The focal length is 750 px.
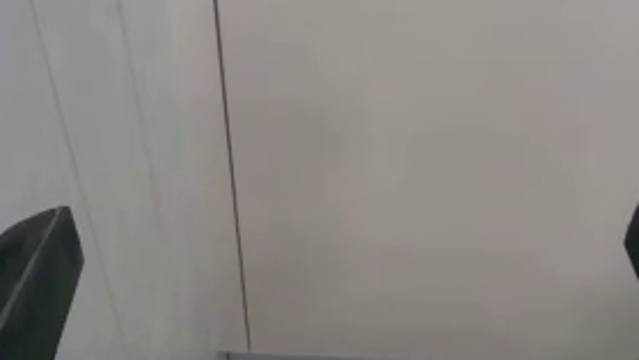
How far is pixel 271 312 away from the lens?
2.431ft

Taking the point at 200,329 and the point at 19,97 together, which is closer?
the point at 19,97

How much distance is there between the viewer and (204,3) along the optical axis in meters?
0.532

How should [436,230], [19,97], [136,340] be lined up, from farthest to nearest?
[436,230]
[136,340]
[19,97]

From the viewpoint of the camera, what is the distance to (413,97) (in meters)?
0.578

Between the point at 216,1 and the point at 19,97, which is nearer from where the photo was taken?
the point at 19,97

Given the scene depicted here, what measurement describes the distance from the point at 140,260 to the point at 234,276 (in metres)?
0.236

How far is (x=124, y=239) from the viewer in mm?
442

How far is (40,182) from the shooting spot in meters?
0.318

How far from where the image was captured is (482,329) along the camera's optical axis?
29.17 inches

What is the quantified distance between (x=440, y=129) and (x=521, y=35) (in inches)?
3.70

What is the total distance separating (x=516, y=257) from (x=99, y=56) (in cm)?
43.3

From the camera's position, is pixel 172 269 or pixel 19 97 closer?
pixel 19 97

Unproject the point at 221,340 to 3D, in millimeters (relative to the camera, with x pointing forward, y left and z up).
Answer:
(768, 104, -168)

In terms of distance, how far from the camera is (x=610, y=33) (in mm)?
539

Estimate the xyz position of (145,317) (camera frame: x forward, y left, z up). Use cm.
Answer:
(49.8, 11.9, -9.3)

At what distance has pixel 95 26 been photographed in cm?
37.5

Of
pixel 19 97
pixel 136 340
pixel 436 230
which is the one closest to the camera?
pixel 19 97

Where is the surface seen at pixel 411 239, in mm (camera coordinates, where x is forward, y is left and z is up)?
(668, -81, -54)

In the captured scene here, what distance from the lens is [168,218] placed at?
1.769 ft

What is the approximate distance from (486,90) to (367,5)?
112mm

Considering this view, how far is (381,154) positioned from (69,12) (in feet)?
1.040

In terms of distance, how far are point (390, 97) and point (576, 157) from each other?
0.160m
